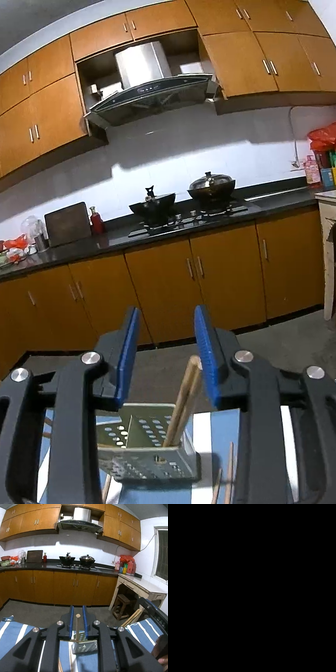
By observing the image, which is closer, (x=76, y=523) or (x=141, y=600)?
(x=141, y=600)

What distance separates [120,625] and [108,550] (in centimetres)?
169.3

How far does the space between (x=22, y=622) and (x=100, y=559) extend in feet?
6.838

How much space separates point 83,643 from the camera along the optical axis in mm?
197

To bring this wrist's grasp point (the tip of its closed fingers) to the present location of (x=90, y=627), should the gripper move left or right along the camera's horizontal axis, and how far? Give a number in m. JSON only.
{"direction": "right", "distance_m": 0.017}

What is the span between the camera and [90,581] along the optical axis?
4.574ft

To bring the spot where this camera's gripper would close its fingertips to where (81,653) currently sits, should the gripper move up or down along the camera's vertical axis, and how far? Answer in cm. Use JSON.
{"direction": "down", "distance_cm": 24.9}

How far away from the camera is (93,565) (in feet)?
6.081

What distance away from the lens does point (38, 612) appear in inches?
48.10

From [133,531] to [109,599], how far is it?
1.816 meters

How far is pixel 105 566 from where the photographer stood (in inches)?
75.10

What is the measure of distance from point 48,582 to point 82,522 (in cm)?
123.1

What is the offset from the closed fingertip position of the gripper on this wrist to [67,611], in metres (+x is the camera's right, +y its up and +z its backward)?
(-0.303, -0.409, -1.293)

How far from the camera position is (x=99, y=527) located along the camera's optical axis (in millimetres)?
1154

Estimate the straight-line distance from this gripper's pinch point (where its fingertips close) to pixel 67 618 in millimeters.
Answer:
44

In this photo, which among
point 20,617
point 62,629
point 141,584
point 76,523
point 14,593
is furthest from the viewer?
point 14,593

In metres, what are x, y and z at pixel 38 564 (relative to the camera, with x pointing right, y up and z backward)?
(-0.876, 0.451, -1.306)

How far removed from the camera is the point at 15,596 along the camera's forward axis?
4.053 ft

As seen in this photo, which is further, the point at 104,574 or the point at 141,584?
the point at 104,574

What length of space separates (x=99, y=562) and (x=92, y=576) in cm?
68.4

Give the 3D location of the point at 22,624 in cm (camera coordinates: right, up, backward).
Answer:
(-34.7, -20.9, -31.6)

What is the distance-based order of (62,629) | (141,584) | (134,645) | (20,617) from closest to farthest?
1. (134,645)
2. (62,629)
3. (141,584)
4. (20,617)

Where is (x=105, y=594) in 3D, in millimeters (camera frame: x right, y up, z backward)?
(442, -140, -1575)

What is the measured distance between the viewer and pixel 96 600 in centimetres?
159.7

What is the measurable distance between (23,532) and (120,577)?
2100mm

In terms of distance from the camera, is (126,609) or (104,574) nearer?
(104,574)

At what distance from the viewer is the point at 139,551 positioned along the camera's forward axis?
1.559 meters
